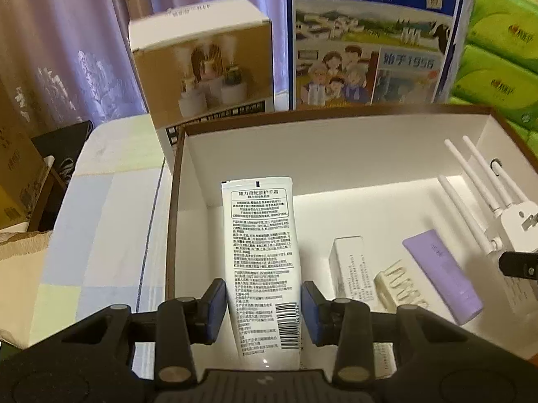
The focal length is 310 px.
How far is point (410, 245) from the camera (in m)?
0.294
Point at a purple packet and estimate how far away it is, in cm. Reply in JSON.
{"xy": [426, 247], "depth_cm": 28.9}
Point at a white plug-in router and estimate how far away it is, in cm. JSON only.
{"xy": [519, 227], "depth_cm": 17.7}
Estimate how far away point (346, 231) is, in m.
0.313
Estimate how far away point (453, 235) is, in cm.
30.0
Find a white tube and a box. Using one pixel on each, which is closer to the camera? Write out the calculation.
White tube: at (262, 256), depth: about 15.8 cm
Box: at (202, 60), depth: about 25.1 cm
Depths: 15.8 < 25.1
Closer to the camera: white tube
